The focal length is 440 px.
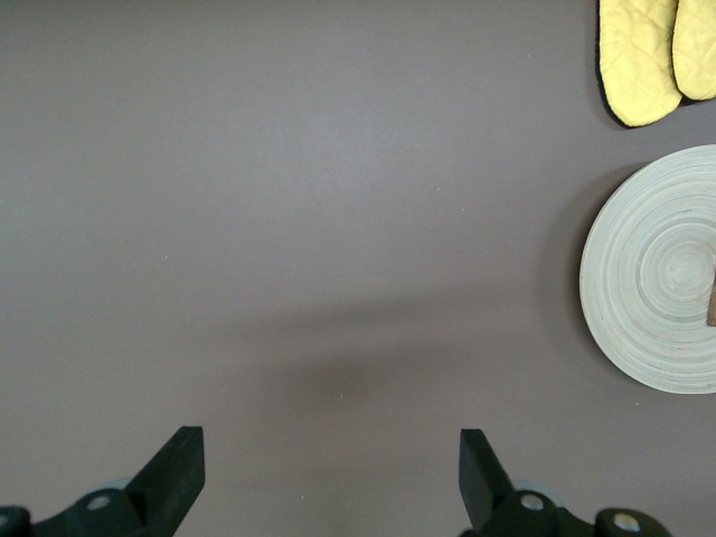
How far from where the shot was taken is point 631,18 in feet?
1.631

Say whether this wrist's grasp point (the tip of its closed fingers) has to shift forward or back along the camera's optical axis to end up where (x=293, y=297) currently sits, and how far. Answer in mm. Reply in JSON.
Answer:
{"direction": "forward", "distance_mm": 371}

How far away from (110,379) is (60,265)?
0.507 feet

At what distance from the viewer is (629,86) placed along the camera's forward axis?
0.499 metres

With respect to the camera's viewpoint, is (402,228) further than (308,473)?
No

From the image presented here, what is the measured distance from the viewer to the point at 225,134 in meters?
0.510

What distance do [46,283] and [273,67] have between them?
383mm

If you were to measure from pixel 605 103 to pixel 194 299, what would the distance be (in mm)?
551

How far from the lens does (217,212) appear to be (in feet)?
1.711

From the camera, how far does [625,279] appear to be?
1.720 feet

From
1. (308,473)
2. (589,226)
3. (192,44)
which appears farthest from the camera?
(308,473)

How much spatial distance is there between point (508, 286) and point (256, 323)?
317 millimetres

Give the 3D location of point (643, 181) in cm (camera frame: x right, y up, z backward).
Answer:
(33.1, 10.7, -50.3)

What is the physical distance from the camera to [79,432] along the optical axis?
55.6 centimetres

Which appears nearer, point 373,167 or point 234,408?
point 373,167

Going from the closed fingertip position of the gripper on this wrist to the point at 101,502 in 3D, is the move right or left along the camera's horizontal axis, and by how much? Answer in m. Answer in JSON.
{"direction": "left", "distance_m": 0.052}

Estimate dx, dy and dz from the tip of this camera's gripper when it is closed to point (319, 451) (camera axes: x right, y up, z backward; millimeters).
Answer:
(-44, -170, -399)

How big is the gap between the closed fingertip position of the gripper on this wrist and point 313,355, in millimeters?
386

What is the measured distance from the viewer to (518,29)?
0.500 metres

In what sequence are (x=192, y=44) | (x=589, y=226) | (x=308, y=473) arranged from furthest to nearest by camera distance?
1. (x=308, y=473)
2. (x=589, y=226)
3. (x=192, y=44)

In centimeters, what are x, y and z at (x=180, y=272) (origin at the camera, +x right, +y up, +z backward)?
(-22.2, 0.1, -53.1)

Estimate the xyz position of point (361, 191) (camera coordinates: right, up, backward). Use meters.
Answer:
(0.000, 0.098, -0.521)

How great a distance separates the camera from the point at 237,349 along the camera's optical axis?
54.4cm

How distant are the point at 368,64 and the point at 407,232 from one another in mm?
201

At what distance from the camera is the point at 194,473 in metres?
0.143

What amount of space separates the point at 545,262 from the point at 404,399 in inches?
9.75
